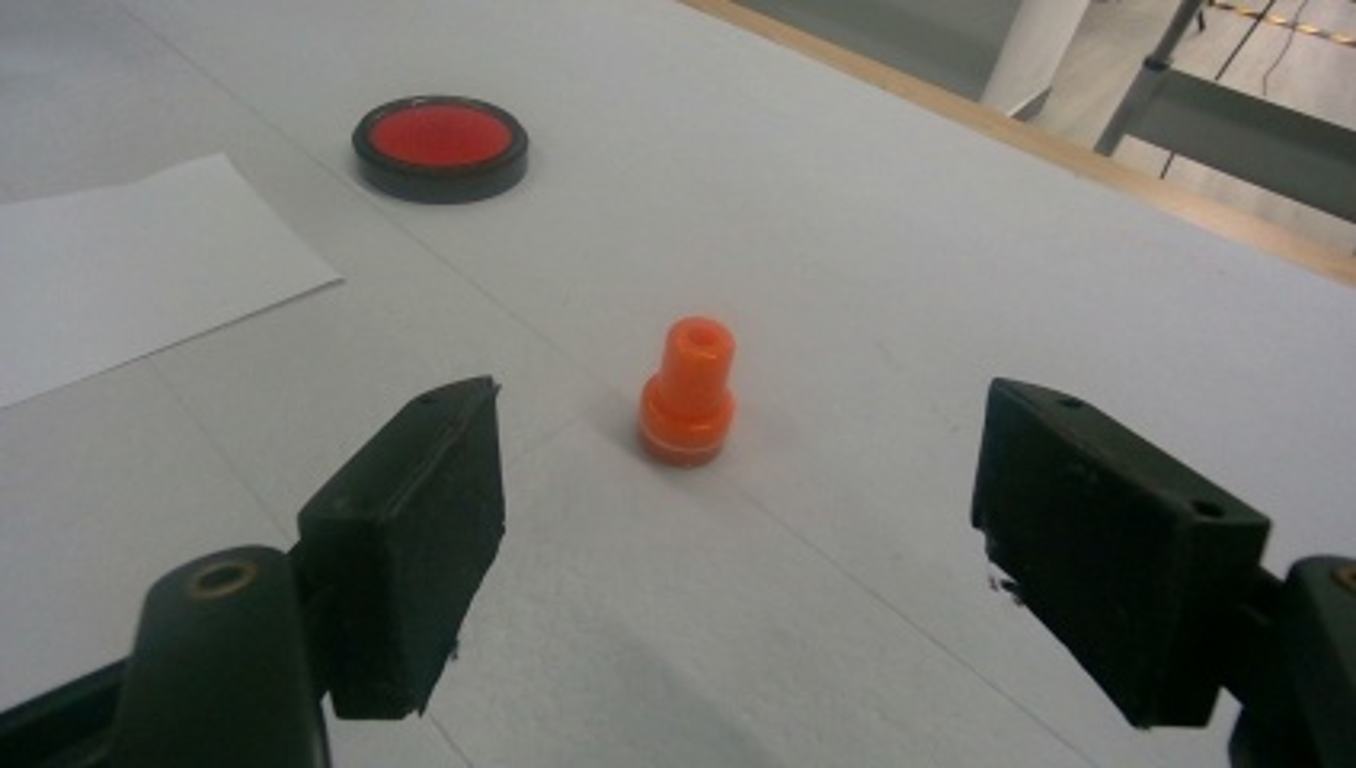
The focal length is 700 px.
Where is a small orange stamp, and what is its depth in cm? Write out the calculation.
Location: (689, 395)
Opposite edges: (687, 318), (687, 465)
Apparent size = 465 - 318 = 147 px
Actual size ≈ 4.1 cm
Distance from the camera = focal length * actual size / apparent size = 700 * 4.1 / 147 = 19.5 cm
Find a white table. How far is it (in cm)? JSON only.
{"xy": [897, 209], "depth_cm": 31.4}
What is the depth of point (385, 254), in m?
0.24
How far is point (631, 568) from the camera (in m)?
0.17
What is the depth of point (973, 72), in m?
1.51
